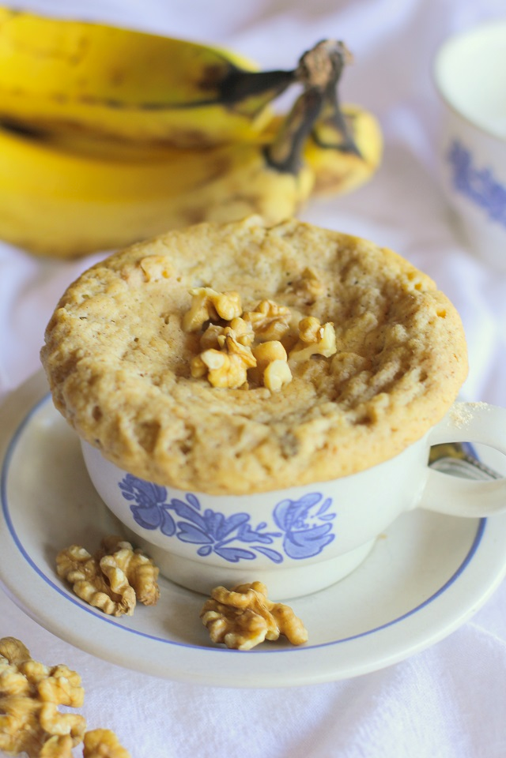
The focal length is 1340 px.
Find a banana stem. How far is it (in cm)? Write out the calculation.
Location: (328, 79)
Edges: (320, 42), (341, 151)
Size in the image = sqrt((341 - 320)**2 + (151 - 42)**2) = 111 px
Actual size ~ 3.8 cm
Depth = focal length * actual size / size in the image = 1340 * 3.8 / 111 = 45.9 cm
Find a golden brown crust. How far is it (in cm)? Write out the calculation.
Location: (253, 425)
Edges: (44, 365), (465, 353)
Size in the image = sqrt((465 - 44)**2 + (365 - 353)**2) = 421 px
Actual size ~ 10.2 cm
Depth = focal length * actual size / size in the image = 1340 * 10.2 / 421 = 32.5 cm
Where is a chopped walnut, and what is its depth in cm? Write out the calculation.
Location: (249, 617)
Edges: (202, 609), (304, 628)
Size in the image = sqrt((304 - 202)**2 + (628 - 609)**2) = 104 px
Actual size ~ 2.5 cm
Depth = focal length * actual size / size in the image = 1340 * 2.5 / 104 = 32.2 cm
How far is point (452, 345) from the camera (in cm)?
32.8
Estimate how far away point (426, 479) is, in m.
0.342
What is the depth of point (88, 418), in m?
0.309
